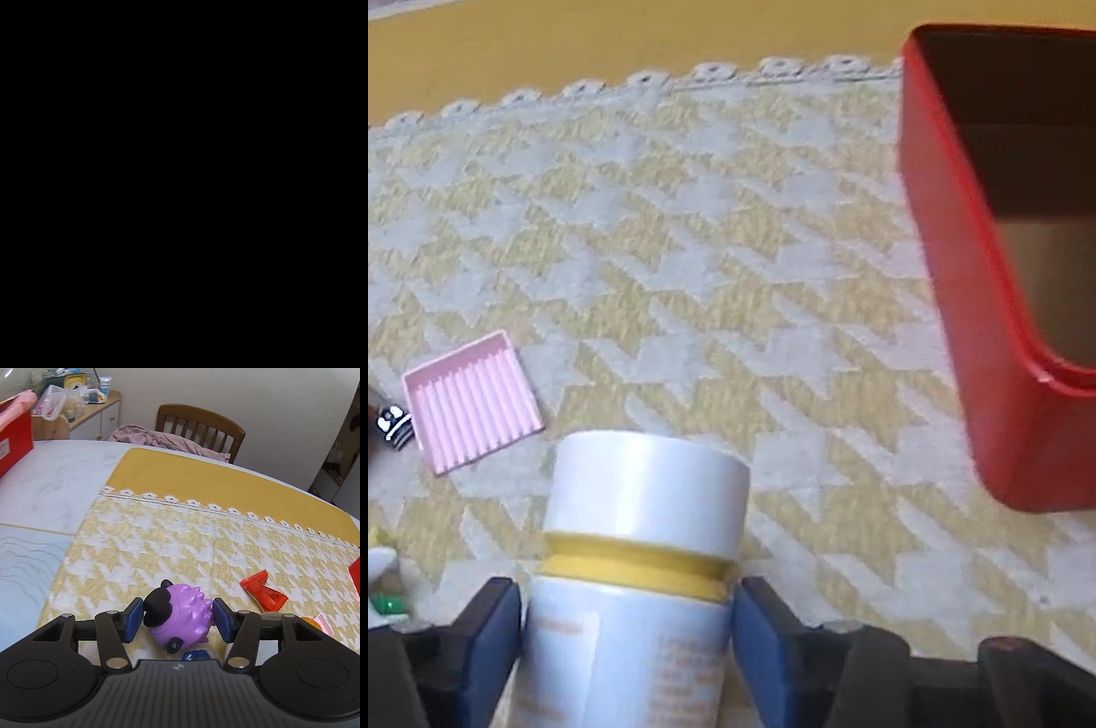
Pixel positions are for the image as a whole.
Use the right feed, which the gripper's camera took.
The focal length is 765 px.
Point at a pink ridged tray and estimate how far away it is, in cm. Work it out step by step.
Location: (473, 415)
Edges: (414, 427), (527, 377)
Apparent size = √((527 - 414)² + (427 - 377)²) = 124 px
Physical size ≈ 4.5 cm
Distance = focal length · physical size / apparent size = 765 · 4.5 / 124 = 27.8 cm
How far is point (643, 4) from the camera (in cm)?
43.6
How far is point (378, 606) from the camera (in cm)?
22.3
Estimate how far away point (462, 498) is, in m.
0.248
